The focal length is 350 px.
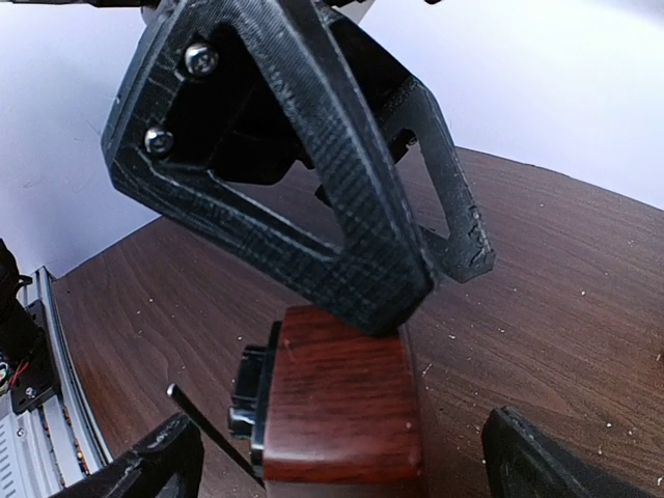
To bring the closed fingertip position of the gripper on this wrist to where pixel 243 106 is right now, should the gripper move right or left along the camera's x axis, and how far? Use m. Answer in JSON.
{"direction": "left", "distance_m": 0.023}

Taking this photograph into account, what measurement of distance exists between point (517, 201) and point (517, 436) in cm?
45.4

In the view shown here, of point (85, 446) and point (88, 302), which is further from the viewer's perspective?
point (88, 302)

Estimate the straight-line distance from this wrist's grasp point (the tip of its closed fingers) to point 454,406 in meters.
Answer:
0.183

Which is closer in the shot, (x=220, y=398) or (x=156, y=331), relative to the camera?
(x=220, y=398)

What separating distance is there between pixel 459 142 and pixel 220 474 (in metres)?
0.659

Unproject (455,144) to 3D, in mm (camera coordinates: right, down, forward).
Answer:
(237, -202, 653)

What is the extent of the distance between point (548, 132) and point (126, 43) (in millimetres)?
724

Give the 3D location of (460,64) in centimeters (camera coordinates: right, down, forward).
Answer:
(22.7, -33.4, 56.2)

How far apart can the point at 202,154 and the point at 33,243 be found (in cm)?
60.2

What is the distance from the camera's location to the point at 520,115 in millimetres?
529

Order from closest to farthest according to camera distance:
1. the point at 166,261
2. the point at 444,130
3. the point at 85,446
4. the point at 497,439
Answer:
1. the point at 497,439
2. the point at 444,130
3. the point at 85,446
4. the point at 166,261

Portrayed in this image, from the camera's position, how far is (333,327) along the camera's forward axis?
65 millimetres

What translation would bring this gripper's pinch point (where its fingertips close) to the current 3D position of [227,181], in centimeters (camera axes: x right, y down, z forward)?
(-3.9, -7.7, 2.3)

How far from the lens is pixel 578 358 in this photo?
24.7cm

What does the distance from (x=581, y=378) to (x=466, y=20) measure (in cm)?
58.0

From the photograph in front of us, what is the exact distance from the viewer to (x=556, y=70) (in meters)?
0.443

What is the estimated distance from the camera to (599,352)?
0.246 metres

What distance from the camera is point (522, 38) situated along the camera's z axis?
0.457m

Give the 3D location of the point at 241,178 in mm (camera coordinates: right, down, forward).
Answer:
(-33, -23, 118)

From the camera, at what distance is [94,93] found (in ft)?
1.450

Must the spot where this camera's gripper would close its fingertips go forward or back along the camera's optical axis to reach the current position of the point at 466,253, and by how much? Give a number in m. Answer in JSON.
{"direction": "forward", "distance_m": 0.026}

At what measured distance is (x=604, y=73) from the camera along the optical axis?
388mm

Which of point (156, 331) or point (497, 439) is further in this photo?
point (156, 331)

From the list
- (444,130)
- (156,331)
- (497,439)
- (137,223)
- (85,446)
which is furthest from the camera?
(137,223)

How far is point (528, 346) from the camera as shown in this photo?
0.883 feet

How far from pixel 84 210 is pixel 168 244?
7.65 inches
